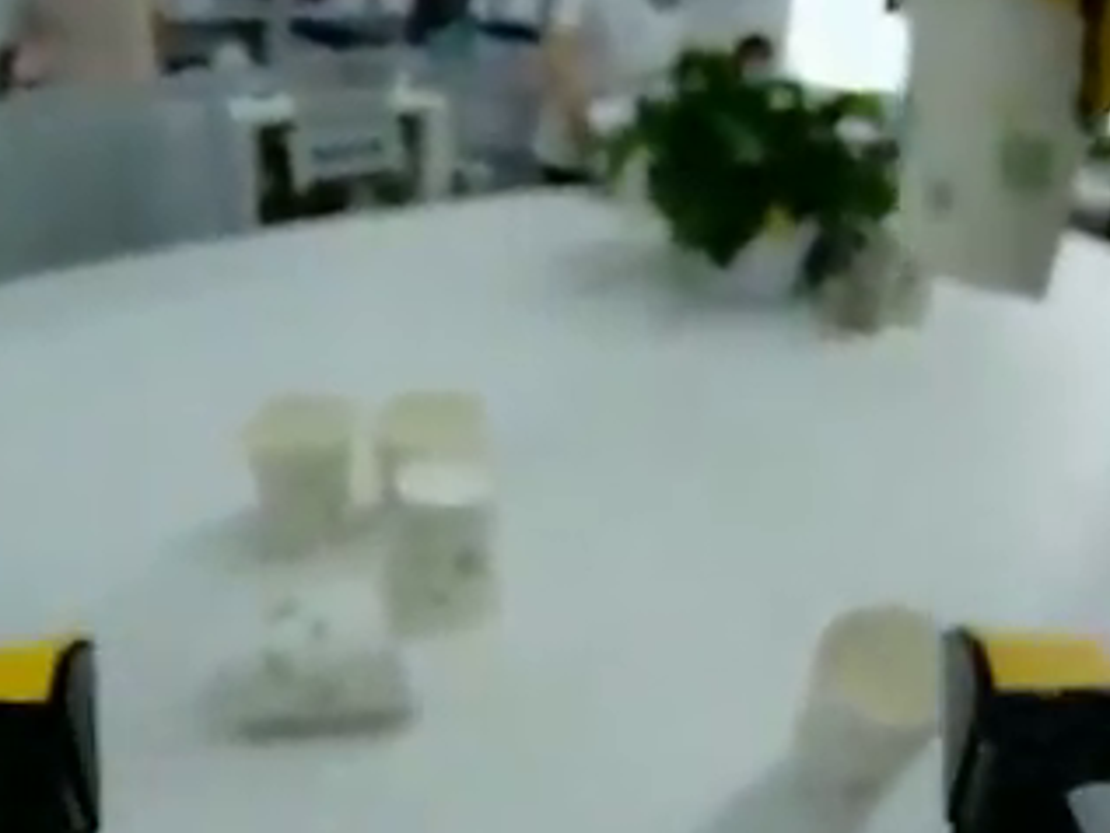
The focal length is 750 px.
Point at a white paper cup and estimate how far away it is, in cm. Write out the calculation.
Pixel: (442, 498)
Edges: (390, 549), (491, 549)
Size in pixels = 491 - 390 = 101 px
Physical size ≈ 5.3 cm
Depth = focal length · physical size / size in pixels = 750 · 5.3 / 101 = 39.4 cm
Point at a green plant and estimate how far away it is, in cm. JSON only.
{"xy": [747, 155], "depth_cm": 74.9}
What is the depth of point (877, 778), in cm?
23.7
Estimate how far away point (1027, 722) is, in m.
0.07
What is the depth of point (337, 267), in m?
0.98
